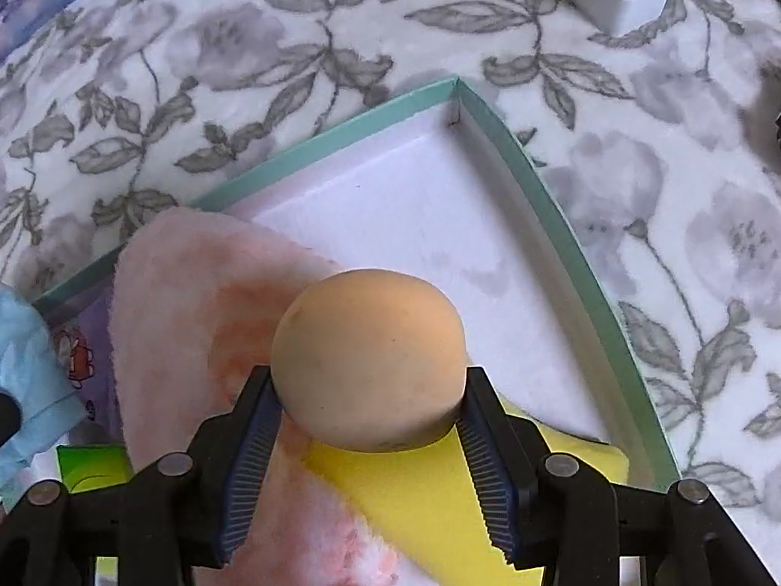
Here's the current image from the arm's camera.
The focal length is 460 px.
Question: Quick one: is the peach sponge ball at (370, 358) under 3 centimetres wide?
Answer: no

Question: Tell which is farther away: the yellow sponge at (430, 515) or the peach sponge ball at (370, 358).
Answer: the yellow sponge

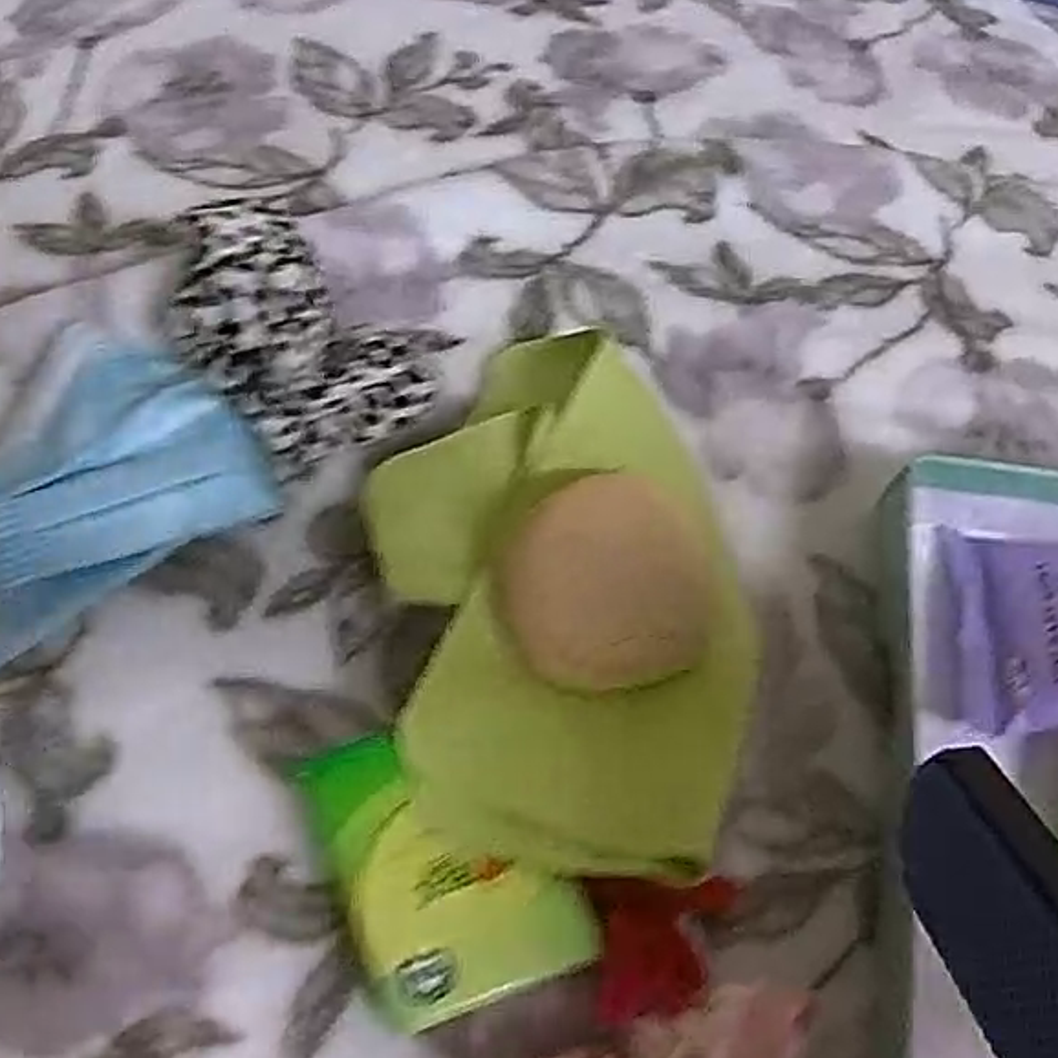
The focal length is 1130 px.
Question: Quick one: is the tan round puff at (603, 586) under 7 centimetres wide?
Answer: yes

